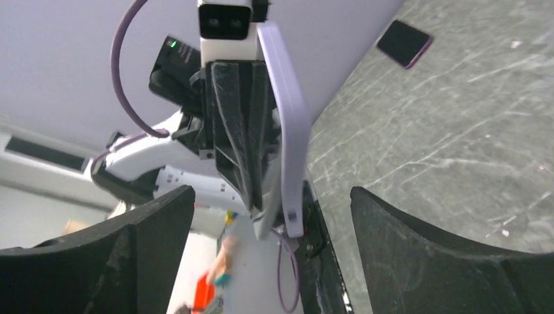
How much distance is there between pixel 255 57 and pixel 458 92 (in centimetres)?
34.7

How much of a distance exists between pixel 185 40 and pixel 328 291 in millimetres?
621

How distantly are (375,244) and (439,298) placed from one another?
0.140 ft

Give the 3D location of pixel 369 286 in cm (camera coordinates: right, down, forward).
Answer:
(3.5, 5.3, 11.5)

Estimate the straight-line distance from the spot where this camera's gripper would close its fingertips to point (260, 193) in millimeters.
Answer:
67

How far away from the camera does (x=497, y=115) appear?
0.372 metres

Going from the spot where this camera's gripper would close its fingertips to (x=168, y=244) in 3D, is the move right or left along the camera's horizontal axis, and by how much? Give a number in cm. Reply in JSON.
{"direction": "left", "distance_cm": 4.1}

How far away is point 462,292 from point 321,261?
0.543m

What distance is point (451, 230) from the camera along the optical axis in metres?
0.371

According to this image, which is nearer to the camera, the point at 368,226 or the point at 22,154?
the point at 368,226

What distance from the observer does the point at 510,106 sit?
1.188 feet

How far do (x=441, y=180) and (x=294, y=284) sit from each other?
377 millimetres

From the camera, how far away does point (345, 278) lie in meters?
0.499

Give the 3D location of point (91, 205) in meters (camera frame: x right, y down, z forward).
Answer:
(-2.122, 0.555, 3.120)

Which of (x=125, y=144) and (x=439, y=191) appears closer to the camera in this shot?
(x=439, y=191)

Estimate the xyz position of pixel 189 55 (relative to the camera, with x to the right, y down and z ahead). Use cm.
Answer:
(-10.2, -10.9, 31.0)

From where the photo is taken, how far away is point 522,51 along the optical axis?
1.226 ft

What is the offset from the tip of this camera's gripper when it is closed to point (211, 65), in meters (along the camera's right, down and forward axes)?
(-0.054, -0.095, 0.089)

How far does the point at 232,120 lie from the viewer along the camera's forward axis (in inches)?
9.14

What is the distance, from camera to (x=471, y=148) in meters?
0.387

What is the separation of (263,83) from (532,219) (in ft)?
1.048

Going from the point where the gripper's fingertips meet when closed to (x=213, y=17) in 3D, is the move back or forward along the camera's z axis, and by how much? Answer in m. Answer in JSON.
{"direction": "forward", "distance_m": 0.073}

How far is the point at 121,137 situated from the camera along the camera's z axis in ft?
1.656

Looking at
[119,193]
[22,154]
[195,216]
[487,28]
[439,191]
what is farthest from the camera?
[195,216]

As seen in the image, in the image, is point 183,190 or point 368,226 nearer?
point 368,226

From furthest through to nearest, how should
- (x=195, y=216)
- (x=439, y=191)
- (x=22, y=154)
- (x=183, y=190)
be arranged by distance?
(x=195, y=216), (x=22, y=154), (x=439, y=191), (x=183, y=190)

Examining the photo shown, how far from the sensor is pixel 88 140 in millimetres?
779
